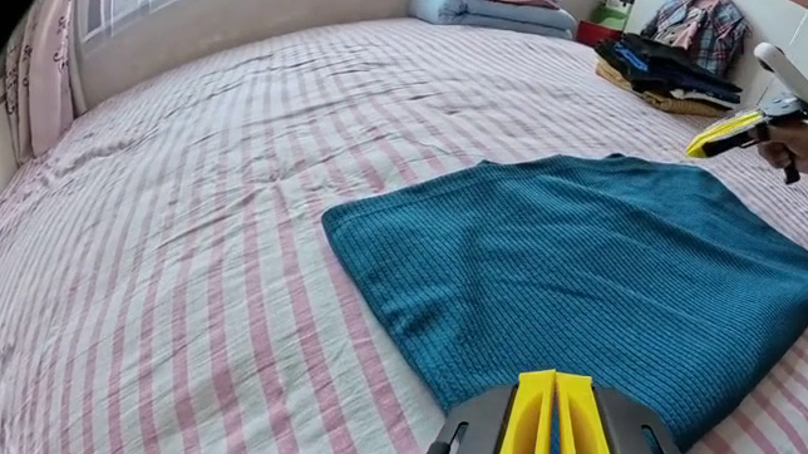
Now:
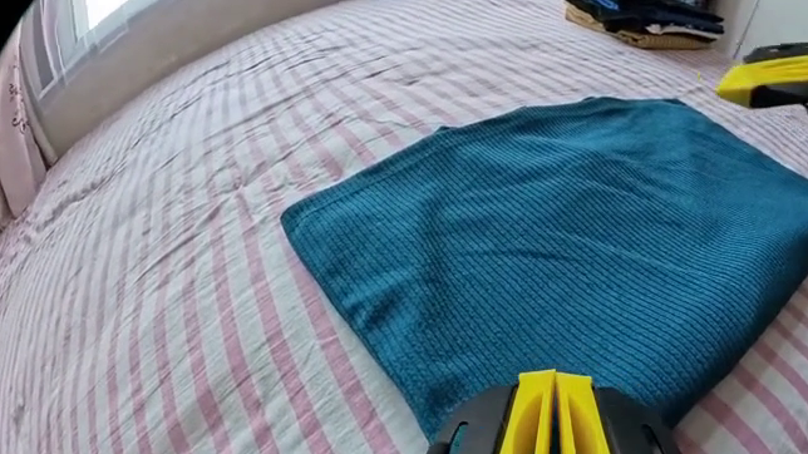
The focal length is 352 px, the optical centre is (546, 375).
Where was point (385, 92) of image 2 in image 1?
[428, 116]
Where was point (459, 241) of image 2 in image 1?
[495, 269]
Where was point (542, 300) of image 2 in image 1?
[569, 332]
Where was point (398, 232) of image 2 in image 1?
[440, 250]
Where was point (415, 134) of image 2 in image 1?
[457, 163]
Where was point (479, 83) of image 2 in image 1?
[516, 124]
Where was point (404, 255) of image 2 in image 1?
[446, 272]
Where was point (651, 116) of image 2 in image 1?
[671, 180]
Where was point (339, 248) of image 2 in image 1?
[381, 256]
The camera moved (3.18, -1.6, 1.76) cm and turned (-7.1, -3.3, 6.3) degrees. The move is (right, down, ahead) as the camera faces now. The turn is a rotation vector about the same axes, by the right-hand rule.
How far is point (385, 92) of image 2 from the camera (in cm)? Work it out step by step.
Match in image 1: (428, 116)
Lens distortion: too large to triangulate
Depth ≈ 40.0 cm
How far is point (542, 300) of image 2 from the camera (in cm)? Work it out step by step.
Match in image 1: (569, 332)
Lens distortion: small
With the camera's turn undone = (569, 332) rotated by (7.1, 3.3, -6.3) degrees = (583, 283)
Disparity in x = 583 - 542 = 41 px
Pixels from centre = 583 - 546 = 37 px
Depth = (focal length * move right - pixels from centre * move ahead) / disparity = (352 * 3.18 - 37 * 1.76) / 41 = (1119.36 - 65.12) / 41 = 1054.24 / 41 = 25.7 cm
